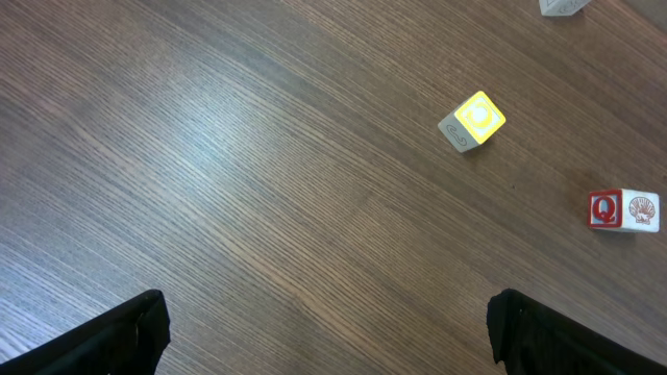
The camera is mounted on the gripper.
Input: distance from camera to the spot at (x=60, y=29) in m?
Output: ~0.251 metres
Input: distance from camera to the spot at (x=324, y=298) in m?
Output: ~0.246 metres
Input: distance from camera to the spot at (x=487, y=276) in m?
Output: ~0.261 metres
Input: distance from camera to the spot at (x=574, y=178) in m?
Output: ~0.280 metres
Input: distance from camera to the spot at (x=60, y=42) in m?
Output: ~0.249 metres
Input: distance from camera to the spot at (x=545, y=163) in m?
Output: ~0.279 metres
